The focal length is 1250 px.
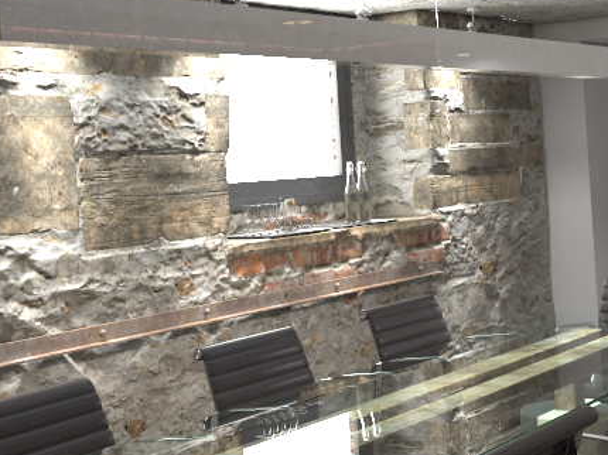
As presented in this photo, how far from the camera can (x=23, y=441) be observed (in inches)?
125

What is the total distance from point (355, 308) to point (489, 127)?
1677 millimetres

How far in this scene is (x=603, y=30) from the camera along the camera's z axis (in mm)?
7261

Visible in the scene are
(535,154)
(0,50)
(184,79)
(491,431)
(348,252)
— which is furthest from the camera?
(535,154)

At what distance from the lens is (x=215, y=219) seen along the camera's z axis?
509 cm

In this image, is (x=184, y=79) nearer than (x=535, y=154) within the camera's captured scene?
Yes

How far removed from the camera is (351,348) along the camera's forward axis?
5837 mm

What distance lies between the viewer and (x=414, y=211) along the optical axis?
654cm

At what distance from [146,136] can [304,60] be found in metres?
1.81

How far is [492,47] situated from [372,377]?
108cm

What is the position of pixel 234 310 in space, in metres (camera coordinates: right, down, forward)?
(-0.28, 0.33, 5.12)

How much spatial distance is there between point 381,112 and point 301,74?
593 mm

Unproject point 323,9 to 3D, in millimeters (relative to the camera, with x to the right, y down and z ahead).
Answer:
(96, -1096, 6240)

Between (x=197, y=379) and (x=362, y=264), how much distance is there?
1.23m

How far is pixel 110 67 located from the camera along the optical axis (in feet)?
15.2

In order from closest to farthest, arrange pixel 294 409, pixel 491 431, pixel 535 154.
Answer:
pixel 491 431, pixel 294 409, pixel 535 154

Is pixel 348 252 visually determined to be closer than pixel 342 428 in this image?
No

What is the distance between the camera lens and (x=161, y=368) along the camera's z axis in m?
4.82

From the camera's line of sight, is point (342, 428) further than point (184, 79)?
No

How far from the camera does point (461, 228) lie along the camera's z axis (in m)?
6.68

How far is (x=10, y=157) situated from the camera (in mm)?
4249

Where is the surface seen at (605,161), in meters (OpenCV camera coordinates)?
(1.85, -0.40, 7.60)

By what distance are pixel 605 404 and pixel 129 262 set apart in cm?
179
